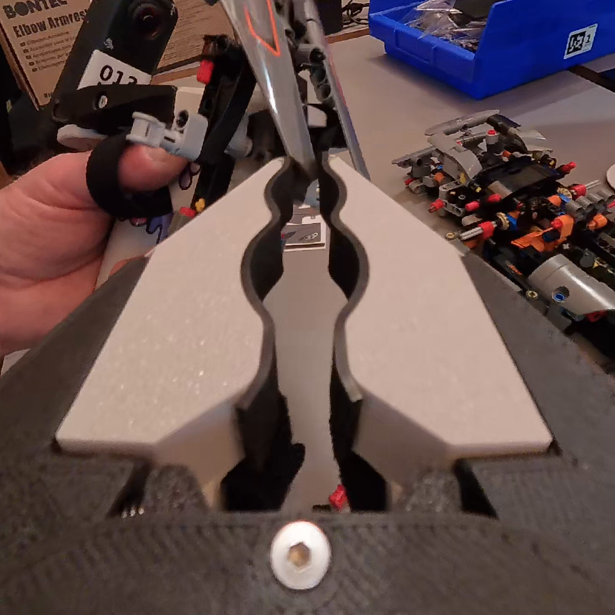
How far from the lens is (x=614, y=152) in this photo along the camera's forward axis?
1.357ft

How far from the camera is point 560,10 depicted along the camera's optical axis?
0.453 metres

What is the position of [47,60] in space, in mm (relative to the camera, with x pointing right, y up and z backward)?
(-319, 305, -561)

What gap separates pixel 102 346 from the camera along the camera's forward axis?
78 millimetres

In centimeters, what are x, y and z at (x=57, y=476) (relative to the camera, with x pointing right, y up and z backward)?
(-3.0, -1.9, -6.5)

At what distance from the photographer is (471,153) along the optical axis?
0.346 m

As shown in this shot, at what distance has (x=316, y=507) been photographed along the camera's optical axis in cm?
26.1

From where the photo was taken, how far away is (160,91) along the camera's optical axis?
19.5 cm

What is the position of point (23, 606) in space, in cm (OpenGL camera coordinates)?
(-2.6, -2.6, -5.2)

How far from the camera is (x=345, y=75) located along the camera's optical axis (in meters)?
0.578

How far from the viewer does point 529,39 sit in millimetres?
465

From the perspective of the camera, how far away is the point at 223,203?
0.351 ft
